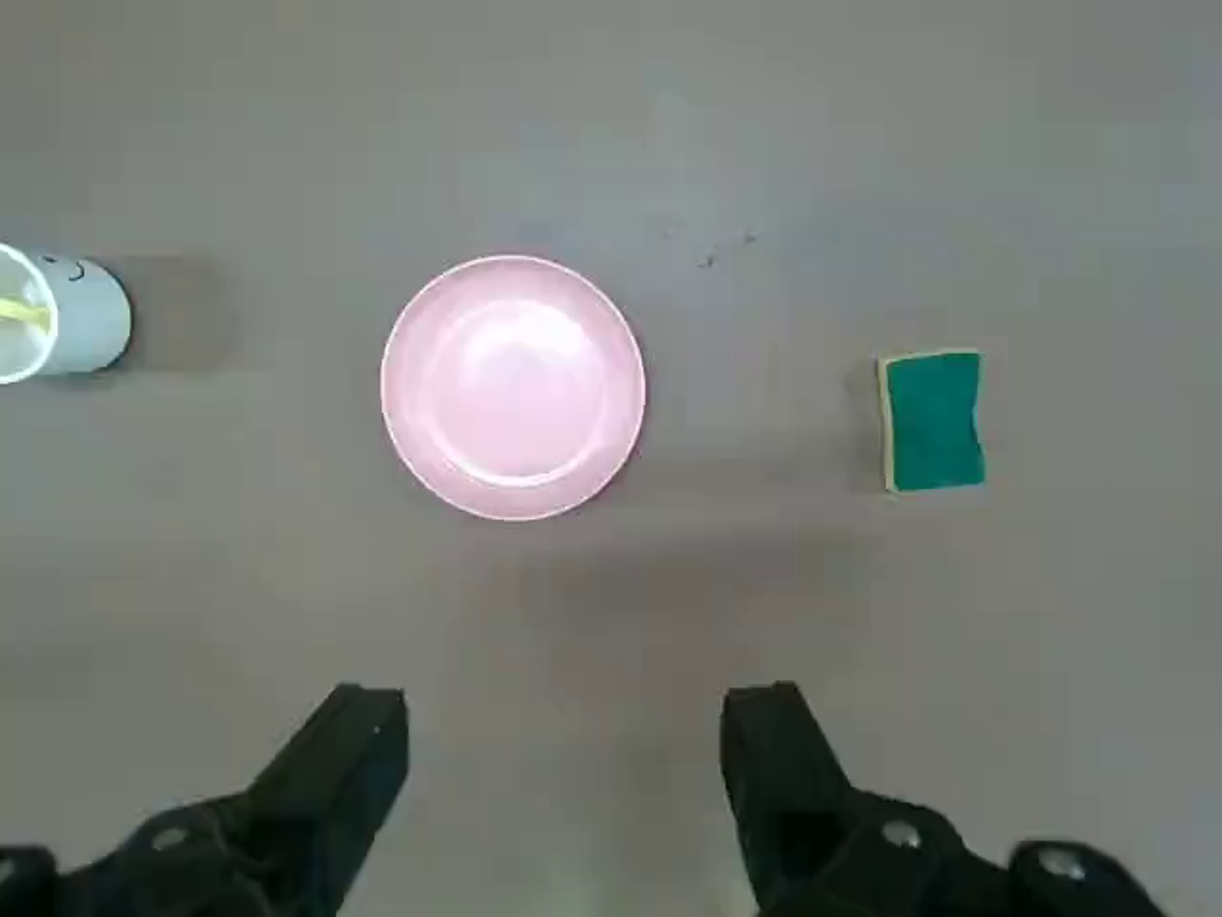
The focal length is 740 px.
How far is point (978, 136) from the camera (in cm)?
53.6
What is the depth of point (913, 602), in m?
0.599
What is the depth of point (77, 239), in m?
0.564
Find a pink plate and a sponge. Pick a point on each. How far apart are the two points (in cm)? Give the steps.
Pink plate: at (510, 362), depth ≈ 56.9 cm
Sponge: at (930, 444), depth ≈ 55.3 cm
Difference in the image plane ≈ 32.3 cm
Depth difference = 56.9 − 55.3 = 1.6 cm
Distance = √(difference in the image plane² + depth difference²) = √(32.3² + 1.6²) = 32.3 cm
